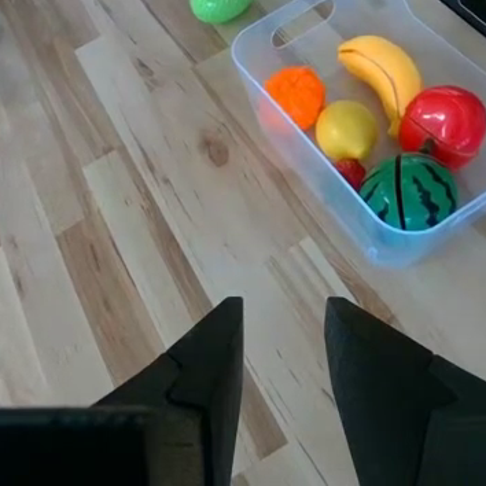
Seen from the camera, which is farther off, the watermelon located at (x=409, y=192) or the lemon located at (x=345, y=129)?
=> the lemon
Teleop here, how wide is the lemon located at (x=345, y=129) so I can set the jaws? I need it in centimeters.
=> about 5 cm
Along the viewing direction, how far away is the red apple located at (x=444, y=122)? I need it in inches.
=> about 12 in
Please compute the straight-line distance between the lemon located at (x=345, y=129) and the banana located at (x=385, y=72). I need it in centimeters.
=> about 6 cm
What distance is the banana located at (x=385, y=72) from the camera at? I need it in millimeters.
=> about 330 mm
